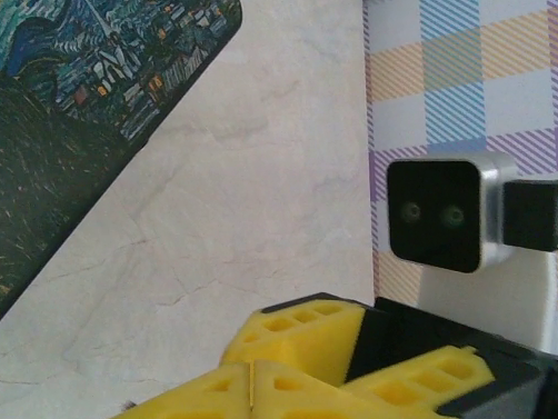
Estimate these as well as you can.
In this image, is the point at (82, 25) over 8 centimetres away from the camera? (Y/N)
=> Y
Next, the distance between the point at (167, 245) and the point at (156, 248). In centimeters, please.
=> 1.1
what's the real distance the point at (82, 25) to the point at (258, 126)
In centimeters, please.
=> 27.2
Find the distance between the point at (167, 245) and the camera. In centimeters, please.
=> 30.7
Do you think the point at (436, 91) or the point at (497, 407) is closer to the camera?
=> point at (497, 407)
